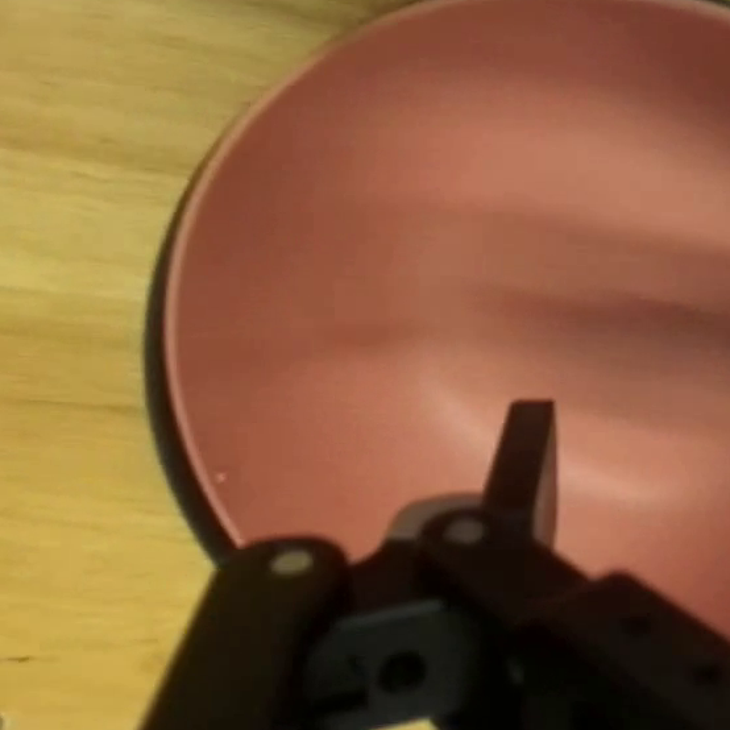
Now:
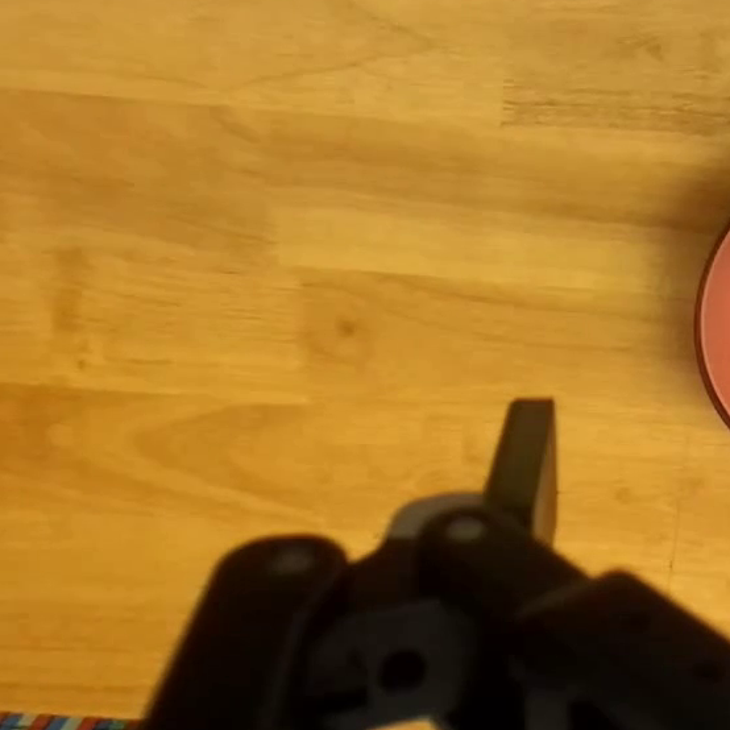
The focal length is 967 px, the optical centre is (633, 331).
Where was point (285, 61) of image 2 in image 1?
out of view
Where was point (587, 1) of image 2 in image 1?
out of view
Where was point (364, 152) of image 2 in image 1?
out of view
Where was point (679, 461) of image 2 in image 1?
hidden
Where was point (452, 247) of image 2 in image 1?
out of view
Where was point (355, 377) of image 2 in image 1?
out of view
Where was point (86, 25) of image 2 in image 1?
out of view
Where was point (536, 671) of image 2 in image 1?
on the gripper
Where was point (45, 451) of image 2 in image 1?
out of view
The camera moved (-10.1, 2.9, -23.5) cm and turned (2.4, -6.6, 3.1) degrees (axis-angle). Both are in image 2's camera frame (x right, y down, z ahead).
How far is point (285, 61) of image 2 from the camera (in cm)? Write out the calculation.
Match in image 1: out of view, so can't triangulate
Depth ≈ 45.7 cm
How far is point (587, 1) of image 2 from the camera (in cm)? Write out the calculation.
Match in image 1: out of view, so can't triangulate
Depth ≈ 44.9 cm
